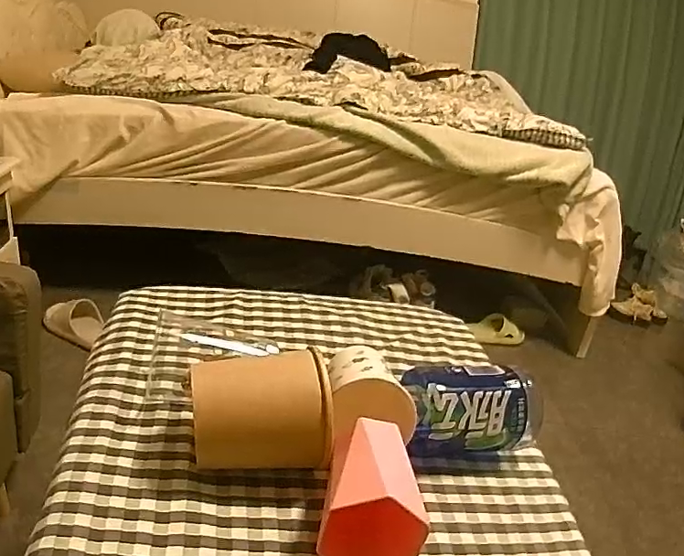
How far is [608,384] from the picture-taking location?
1736 mm

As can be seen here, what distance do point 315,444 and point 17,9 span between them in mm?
2119

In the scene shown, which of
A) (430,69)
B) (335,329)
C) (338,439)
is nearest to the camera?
(338,439)

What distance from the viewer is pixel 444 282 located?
76.00 inches

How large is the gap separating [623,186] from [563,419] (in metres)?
2.387

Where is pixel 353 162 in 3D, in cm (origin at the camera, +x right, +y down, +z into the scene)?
(4.1, -31.4, 151.6)

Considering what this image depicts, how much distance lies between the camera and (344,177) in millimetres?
1529

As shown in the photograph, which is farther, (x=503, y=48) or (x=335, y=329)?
(x=503, y=48)

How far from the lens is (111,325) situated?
0.516 metres

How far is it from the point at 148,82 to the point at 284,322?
116.2cm

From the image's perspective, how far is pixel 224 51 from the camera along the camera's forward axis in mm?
2052

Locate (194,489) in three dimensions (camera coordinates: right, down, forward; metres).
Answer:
(-0.097, 0.141, 0.348)

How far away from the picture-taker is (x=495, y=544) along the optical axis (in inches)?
14.22

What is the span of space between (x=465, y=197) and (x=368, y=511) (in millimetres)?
1382

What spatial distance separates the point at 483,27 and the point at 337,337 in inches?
112.78

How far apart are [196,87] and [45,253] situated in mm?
739

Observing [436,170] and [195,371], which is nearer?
[195,371]

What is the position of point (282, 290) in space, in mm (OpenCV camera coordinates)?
(-191, 40, 1800)

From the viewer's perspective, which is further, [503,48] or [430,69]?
[503,48]

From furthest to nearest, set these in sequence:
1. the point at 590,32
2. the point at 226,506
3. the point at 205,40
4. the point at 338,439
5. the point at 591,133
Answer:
1. the point at 591,133
2. the point at 590,32
3. the point at 205,40
4. the point at 338,439
5. the point at 226,506

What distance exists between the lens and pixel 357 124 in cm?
149.2

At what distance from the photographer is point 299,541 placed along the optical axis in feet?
1.080

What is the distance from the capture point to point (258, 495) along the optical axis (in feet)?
1.171
